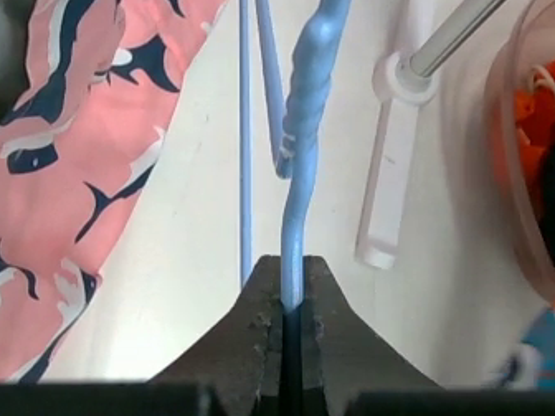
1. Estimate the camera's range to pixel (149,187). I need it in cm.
It's 51.6 centimeters away.
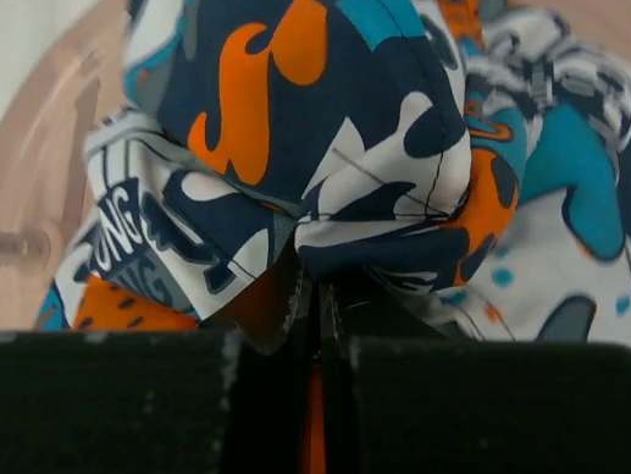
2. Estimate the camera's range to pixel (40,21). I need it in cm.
It's 49.9 centimeters away.
